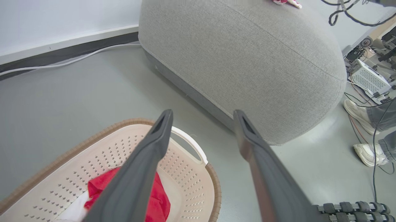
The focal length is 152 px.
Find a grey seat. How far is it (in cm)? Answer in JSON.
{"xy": [248, 55], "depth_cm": 29.2}
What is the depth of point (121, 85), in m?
0.44
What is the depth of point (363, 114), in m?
0.79
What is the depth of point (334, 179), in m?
0.49
